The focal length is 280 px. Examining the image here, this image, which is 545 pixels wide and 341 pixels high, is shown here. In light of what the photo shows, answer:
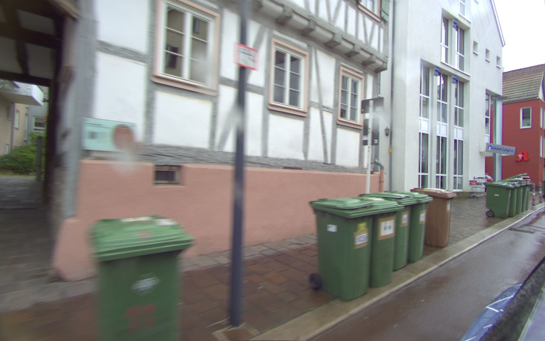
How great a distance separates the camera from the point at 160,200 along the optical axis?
415cm

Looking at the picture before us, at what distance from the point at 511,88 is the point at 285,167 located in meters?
34.7

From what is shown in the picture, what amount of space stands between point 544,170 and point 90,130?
3585 cm

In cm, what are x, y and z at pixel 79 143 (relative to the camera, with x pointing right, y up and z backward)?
(-245, 30, -365)

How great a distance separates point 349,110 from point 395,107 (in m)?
6.44

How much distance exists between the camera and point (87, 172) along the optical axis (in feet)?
11.7

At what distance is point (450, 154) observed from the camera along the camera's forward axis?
14435 millimetres

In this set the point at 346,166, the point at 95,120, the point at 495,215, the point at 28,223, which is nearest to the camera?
the point at 95,120

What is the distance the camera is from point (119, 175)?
12.5 ft

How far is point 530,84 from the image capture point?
27.8 metres

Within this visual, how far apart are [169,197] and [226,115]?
1679 mm

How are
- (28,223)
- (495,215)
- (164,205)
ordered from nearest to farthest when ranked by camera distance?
(164,205) → (28,223) → (495,215)

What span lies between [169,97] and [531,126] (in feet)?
114

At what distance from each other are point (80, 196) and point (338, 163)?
5355 mm

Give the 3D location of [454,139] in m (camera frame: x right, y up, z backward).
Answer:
(9.47, 1.35, -14.41)

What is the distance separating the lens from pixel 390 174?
41.3 ft

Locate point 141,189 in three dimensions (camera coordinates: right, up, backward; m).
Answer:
(-1.79, -0.31, -3.98)

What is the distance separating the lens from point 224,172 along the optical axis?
188 inches

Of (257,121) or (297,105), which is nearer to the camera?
(257,121)

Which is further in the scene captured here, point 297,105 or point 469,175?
point 469,175

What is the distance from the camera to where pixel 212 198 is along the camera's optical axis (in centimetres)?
467

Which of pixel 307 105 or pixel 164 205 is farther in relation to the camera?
pixel 307 105

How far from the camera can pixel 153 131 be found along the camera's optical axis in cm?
420
